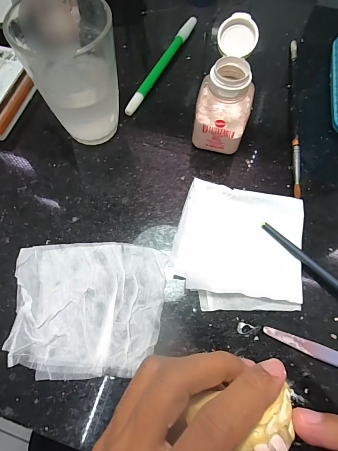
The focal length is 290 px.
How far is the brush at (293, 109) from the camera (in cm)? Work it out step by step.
Opposite edges: (291, 41), (296, 198)
Physical size parallel to the image plane ~ 14.7 cm
Size in pixels = sqrt((296 - 291)**2 + (198 - 41)**2) = 157 px
Depth = focal length * physical size / size in pixels = 290 * 14.7 / 157 = 27.2 cm
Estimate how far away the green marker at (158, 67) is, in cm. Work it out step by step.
Opposite edges: (195, 17), (126, 115)
Physical size parallel to the image plane ~ 12.2 cm
Size in pixels = sqrt((195 - 126)**2 + (115 - 17)**2) = 120 px
Depth = focal length * physical size / size in pixels = 290 * 12.2 / 120 = 29.5 cm
